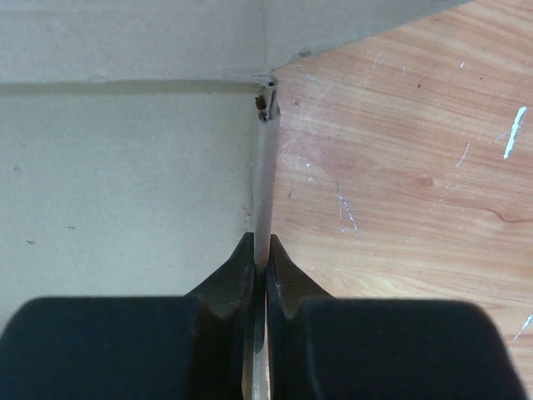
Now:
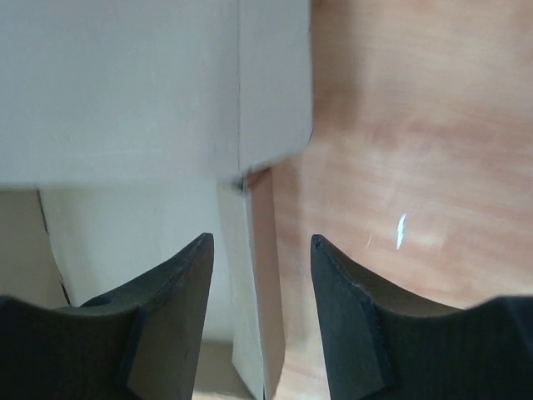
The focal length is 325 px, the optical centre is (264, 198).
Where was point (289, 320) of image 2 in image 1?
hidden
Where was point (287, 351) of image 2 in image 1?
hidden
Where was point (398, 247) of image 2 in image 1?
[506, 154]
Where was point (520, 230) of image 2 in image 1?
out of view
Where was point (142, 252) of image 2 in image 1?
[34, 222]
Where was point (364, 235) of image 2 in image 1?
[461, 140]
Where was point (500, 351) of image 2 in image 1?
on the gripper
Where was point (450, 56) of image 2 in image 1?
out of view
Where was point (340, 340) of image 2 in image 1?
on the gripper
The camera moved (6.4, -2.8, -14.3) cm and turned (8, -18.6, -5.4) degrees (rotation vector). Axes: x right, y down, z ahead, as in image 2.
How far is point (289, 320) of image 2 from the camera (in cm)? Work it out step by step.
Match in image 1: hidden, so can't triangulate
Depth ~ 30.5 cm
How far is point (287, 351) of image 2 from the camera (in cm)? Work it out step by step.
Match in image 1: hidden, so can't triangulate
Depth ~ 31.7 cm
